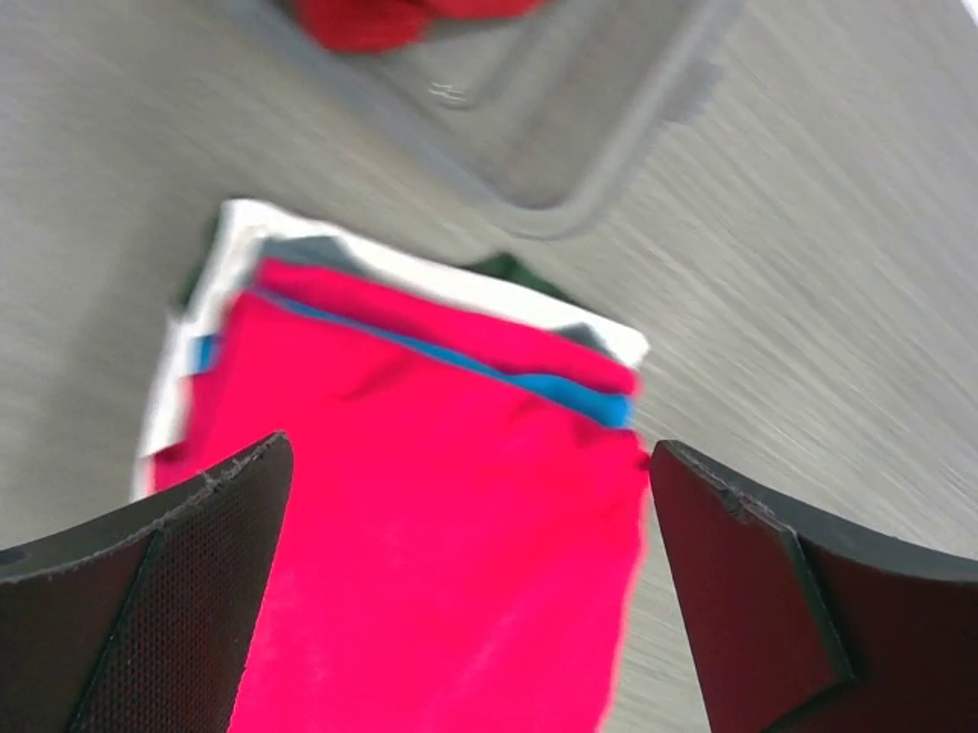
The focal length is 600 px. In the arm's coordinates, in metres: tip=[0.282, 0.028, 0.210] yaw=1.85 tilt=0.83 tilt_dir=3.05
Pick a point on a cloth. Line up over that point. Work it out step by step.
Cloth: pixel (460, 545)
Going straight down, the gripper lands at: (383, 385)
Gap right in the picture ≈ 0.028 m
Gap up in the picture ≈ -0.067 m
Picture right, in the arm's axes = (cos(yaw), sin(yaw)) = (cos(1.85), sin(1.85)) = (-0.276, 0.961)
Picture up, in the arm's axes = (-sin(yaw), cos(yaw)) = (-0.961, -0.276)
Move = gap right * picture right + gap up * picture up = 0.028 * (-0.276, 0.961) + (-0.067) * (-0.961, -0.276) = (0.057, 0.045) m
Goal = tip + move = (0.282, 0.028) + (0.057, 0.045) = (0.339, 0.073) m
Distance to move = sqrt(0.057^2 + 0.045^2) = 0.073 m
Lined up before the move (within 0.02 m)? 0.073 >= 0.02, so no
